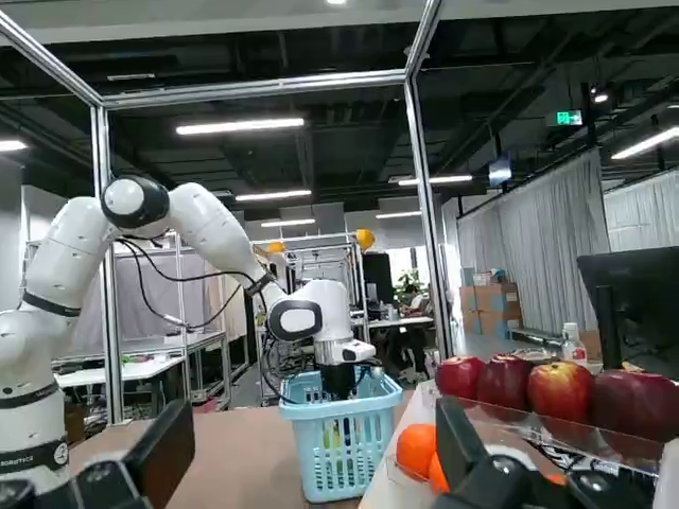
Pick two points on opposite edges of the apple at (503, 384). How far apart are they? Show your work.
Physical size ≈ 8.1 cm
Opposite edges: (501, 419), (506, 355)
Size in pixels = √((506 - 501)² + (419 - 355)²) = 64 px
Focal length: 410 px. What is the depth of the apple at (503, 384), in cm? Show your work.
Depth = focal length × physical size / size in pixels = 410 × 8.1 / 64 = 51.9 cm
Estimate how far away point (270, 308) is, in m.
0.831
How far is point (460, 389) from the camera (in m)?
0.577
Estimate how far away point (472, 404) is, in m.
0.552
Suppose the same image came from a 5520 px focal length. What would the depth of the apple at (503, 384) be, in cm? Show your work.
Depth = focal length × physical size / size in pixels = 5520 × 8.1 / 64 = 698.6 cm
